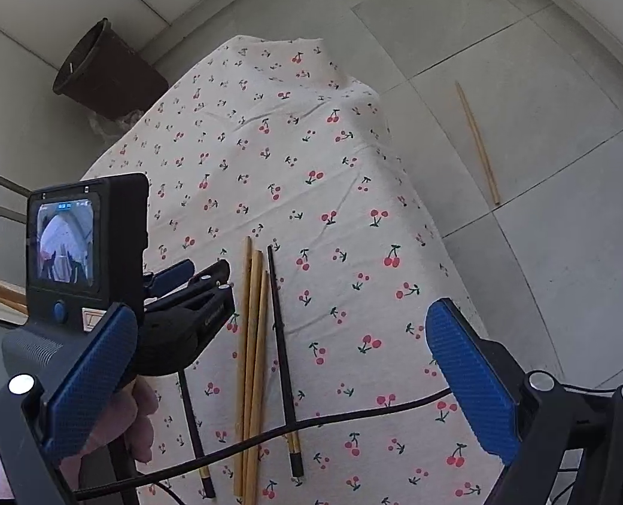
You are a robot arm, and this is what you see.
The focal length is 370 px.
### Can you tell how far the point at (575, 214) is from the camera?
From where the picture was taken, the point at (575, 214) is about 16.9 in away.

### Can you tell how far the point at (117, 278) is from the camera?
From where the picture was taken, the point at (117, 278) is about 6.0 in away.

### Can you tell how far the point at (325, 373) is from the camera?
From where the picture was taken, the point at (325, 373) is about 10.7 in away.

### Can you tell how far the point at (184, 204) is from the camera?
From where the picture was taken, the point at (184, 204) is about 15.2 in away.

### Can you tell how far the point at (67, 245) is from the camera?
From where the picture was taken, the point at (67, 245) is about 6.2 in away.

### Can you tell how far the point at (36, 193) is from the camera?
From where the picture was taken, the point at (36, 193) is about 6.9 in away.

